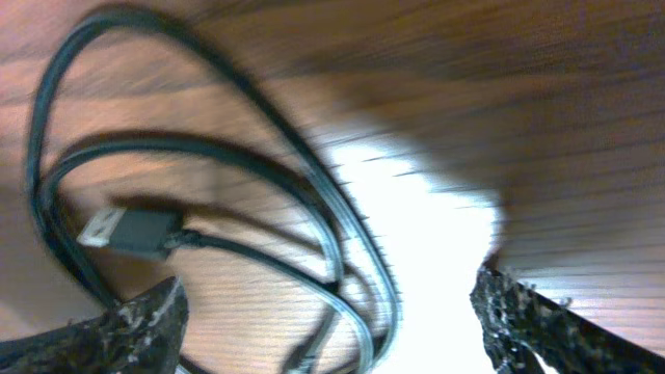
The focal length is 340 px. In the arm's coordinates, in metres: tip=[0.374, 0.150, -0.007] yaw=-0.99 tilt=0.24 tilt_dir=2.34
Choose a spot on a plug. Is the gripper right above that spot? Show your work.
Plug: pixel (137, 232)
Where the gripper would land: (335, 287)
Offset right in the image ≈ -0.064 m
Offset up in the image ≈ 0.012 m
Image right, in the arm's axes = (cos(yaw), sin(yaw)) = (cos(-0.99), sin(-0.99)) = (0.549, -0.836)
Image up, in the arm's axes = (-sin(yaw), cos(yaw)) = (0.836, 0.549)
Move = offset right × image right + offset up × image up = -0.064 × (0.549, -0.836) + 0.012 × (0.836, 0.549) = (-0.025, 0.060) m
Goal = tip + move = (0.374, 0.150) + (-0.025, 0.060) = (0.349, 0.210) m
Distance to move = √((-0.025)² + 0.060²) = 0.065 m
Lined up (within 0.02 m)? 0.065 ≥ 0.02, so no
